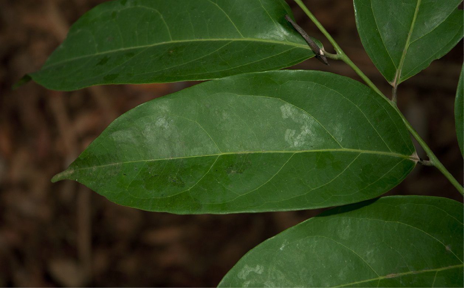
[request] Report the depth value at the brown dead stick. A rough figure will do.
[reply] ~0.14 m
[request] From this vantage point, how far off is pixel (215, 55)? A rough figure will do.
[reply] ~0.14 m
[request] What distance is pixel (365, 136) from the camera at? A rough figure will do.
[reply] ~0.13 m
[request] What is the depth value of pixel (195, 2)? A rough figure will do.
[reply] ~0.15 m
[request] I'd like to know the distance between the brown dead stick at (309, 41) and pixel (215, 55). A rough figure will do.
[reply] ~0.03 m
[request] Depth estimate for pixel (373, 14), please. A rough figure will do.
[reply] ~0.14 m
